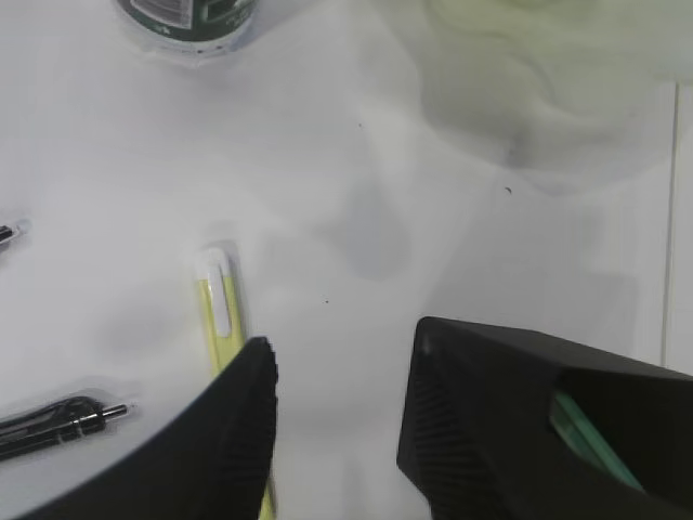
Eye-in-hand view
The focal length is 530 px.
Ranking the black pen holder at (520, 424) and point (339, 184) by distance from the camera, which comes out farther? Answer: point (339, 184)
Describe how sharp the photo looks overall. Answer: Slightly soft and blurry
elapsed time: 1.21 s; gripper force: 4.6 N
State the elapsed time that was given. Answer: The elapsed time is 1.21 s.
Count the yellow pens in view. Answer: There is one yellow pen.
dist the black pen holder at (520, 424) to point (339, 184)? Answer: 18.0 cm
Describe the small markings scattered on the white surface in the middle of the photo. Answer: Tiny dark specks
